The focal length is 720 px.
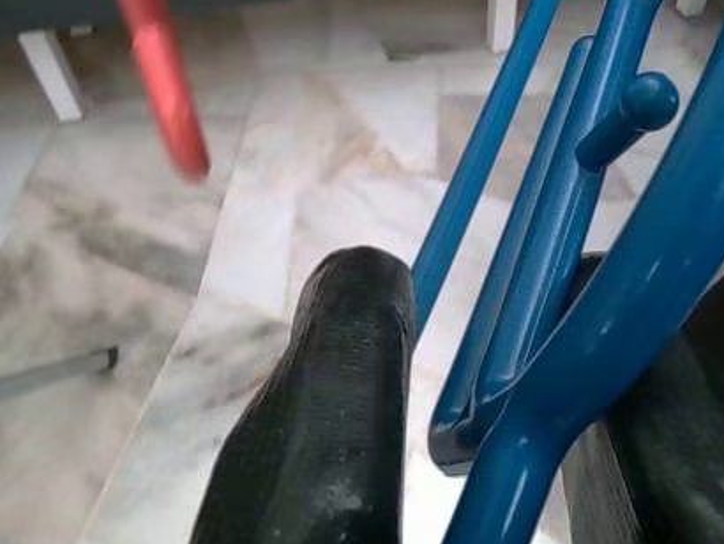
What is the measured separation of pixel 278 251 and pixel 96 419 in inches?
11.72

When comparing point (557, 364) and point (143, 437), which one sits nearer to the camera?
point (557, 364)

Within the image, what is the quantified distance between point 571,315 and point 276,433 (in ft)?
0.092

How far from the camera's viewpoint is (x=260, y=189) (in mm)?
1040

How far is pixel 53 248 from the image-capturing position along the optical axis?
100.5 cm

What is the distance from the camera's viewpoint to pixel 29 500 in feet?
2.628

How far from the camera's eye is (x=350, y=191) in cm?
102.5

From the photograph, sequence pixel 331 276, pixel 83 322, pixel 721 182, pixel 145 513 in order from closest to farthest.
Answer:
pixel 721 182
pixel 331 276
pixel 145 513
pixel 83 322

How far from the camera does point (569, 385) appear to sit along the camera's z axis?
0.063 metres

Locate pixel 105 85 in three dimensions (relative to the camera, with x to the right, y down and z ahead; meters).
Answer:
(-0.423, -0.309, 1.203)

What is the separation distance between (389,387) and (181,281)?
0.916 m

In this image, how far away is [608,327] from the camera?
0.196 feet

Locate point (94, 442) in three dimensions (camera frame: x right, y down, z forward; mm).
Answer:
(-296, 189, 833)

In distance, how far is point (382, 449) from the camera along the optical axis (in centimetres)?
6.2

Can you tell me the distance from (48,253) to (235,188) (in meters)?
0.262

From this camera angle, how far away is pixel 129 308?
0.936 metres

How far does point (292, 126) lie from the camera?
111.5cm

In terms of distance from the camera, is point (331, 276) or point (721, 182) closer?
point (721, 182)

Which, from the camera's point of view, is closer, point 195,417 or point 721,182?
point 721,182

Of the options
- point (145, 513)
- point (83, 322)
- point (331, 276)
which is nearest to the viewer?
point (331, 276)

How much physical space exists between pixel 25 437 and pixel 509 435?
88.6 cm

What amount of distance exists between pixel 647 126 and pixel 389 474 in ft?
0.180

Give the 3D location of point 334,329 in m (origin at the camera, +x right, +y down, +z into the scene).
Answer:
(-0.003, 0.006, 0.073)
